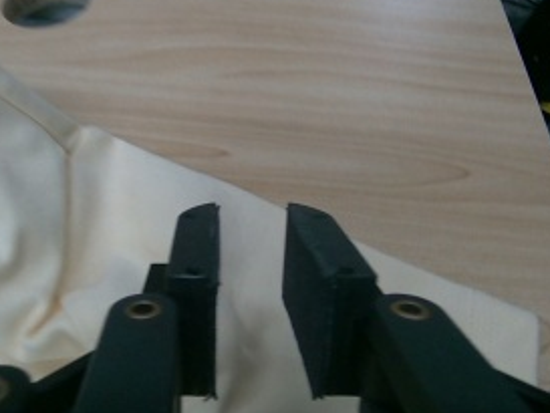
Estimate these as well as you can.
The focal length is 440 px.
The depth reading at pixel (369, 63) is 0.221 meters.
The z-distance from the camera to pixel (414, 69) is 0.221 meters.
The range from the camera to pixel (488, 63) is 0.228 meters.
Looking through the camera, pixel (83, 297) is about 0.134 meters away.
